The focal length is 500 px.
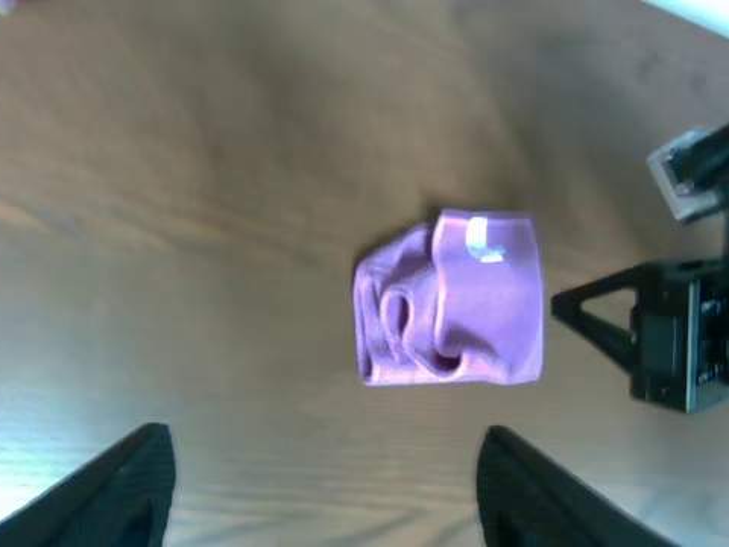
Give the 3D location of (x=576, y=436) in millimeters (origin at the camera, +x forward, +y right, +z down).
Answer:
(471, 194, 151)

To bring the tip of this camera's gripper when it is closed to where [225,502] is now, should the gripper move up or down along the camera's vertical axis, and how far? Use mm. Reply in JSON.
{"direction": "down", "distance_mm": 120}

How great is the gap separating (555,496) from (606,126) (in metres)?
0.549

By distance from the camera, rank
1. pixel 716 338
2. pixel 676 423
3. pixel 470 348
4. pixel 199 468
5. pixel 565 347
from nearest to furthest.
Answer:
1. pixel 716 338
2. pixel 199 468
3. pixel 470 348
4. pixel 565 347
5. pixel 676 423

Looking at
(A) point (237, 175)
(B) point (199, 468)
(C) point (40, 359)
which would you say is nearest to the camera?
(C) point (40, 359)

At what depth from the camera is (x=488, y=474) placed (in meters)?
0.091

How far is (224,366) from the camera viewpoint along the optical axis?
13.03 inches

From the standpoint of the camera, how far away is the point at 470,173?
1.459 ft

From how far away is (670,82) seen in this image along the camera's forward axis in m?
0.592

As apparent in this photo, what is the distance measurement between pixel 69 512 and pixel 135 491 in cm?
1.9

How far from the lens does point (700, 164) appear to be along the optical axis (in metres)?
0.247

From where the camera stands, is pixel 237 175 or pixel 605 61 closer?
pixel 237 175

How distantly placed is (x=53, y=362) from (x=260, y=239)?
0.154 meters

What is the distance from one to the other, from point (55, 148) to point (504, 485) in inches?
12.83

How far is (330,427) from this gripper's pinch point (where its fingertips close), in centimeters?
27.9

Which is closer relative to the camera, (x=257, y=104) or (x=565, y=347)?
(x=257, y=104)

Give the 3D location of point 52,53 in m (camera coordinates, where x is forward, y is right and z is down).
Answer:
(0.300, -0.201, -0.142)

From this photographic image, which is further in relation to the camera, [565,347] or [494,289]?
[565,347]

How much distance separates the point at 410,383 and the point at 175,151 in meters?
0.245

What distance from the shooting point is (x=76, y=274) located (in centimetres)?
29.4

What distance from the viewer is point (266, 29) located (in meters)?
0.370

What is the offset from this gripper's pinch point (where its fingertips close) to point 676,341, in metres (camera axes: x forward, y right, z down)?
(0.152, 0.157, -0.002)

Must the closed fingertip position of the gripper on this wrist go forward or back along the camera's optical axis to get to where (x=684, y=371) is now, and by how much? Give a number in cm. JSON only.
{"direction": "forward", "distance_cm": 15.0}

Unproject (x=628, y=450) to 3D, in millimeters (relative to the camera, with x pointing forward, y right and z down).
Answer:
(499, 255, 172)

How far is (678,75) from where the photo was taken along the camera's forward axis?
0.601 metres

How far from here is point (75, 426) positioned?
0.939 ft

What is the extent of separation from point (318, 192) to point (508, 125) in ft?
0.682
